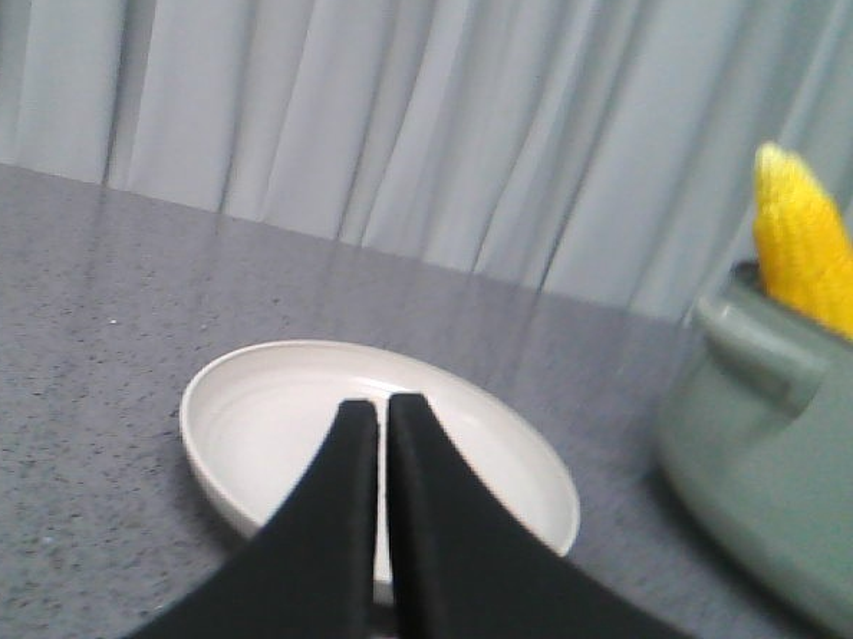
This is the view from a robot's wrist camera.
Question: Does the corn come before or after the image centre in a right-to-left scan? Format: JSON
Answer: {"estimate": "before"}

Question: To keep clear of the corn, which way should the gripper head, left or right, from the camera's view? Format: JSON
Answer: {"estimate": "left"}

